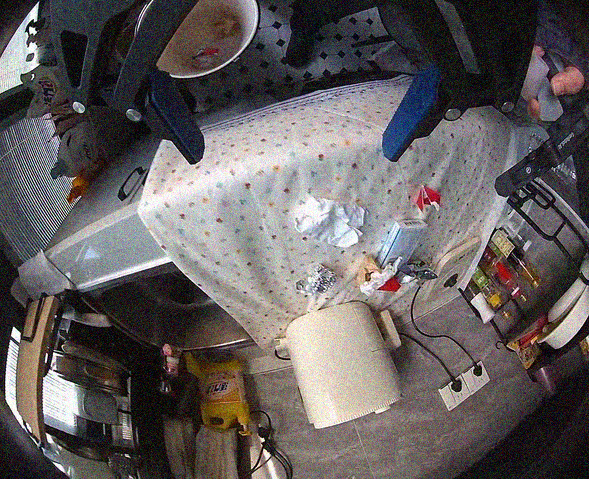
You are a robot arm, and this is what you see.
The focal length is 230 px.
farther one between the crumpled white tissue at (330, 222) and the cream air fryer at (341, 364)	The cream air fryer.
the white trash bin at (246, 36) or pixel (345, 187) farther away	The white trash bin at (246, 36).
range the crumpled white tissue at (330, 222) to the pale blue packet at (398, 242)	0.137 m.
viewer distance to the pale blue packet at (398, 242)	0.349 m.
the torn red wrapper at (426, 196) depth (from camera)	0.325 m.
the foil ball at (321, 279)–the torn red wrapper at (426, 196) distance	0.219 m.
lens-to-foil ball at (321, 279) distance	0.341 m.
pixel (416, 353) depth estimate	0.536 m.
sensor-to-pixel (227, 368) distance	0.538 m.
